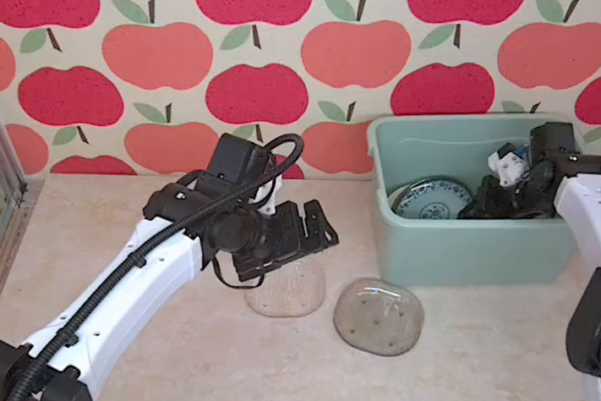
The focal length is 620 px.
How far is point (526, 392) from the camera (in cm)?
95.2
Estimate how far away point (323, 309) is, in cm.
104.1
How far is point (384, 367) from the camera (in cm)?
98.5
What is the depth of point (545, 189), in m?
0.845
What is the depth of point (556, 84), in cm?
110.4
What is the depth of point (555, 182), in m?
0.824
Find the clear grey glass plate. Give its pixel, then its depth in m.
(374, 315), 1.047 m
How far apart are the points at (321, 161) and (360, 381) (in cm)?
47.0
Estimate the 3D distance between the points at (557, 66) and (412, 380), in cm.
59.9
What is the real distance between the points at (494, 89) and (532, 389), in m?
0.529
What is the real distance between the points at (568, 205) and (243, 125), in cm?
60.3
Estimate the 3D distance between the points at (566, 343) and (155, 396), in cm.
58.7
